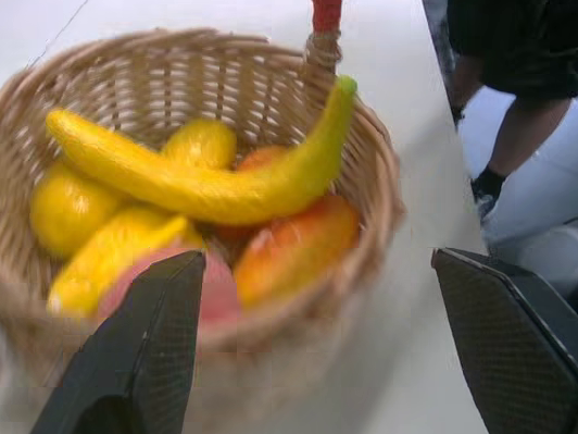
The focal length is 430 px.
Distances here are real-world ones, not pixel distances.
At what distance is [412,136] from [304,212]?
178 mm

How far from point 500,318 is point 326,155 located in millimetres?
146

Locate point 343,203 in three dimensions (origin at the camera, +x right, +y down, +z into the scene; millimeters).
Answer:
(30, -7, 239)

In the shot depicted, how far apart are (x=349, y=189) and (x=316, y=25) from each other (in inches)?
3.52

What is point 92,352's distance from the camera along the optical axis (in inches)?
2.42

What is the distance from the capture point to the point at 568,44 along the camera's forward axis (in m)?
0.853

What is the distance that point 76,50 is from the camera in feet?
0.684

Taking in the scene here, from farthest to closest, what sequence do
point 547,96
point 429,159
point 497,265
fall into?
point 547,96 → point 429,159 → point 497,265

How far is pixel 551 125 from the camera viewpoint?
3.430 feet

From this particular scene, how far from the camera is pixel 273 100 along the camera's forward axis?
0.865 feet

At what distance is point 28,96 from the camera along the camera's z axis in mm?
198

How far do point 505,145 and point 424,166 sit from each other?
0.900 metres

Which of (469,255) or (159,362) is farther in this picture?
(469,255)

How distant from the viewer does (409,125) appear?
37.5 centimetres

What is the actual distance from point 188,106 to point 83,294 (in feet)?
0.442

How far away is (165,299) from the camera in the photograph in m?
0.073

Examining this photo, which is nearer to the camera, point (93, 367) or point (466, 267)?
point (93, 367)

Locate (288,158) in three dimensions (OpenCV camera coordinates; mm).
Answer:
(0, -30, 223)

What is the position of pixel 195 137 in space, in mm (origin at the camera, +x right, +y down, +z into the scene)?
(-56, -48, 257)

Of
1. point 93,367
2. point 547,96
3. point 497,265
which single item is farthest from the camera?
point 547,96

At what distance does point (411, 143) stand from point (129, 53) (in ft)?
0.754

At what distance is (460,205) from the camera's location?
321mm

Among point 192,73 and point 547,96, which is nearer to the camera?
point 192,73
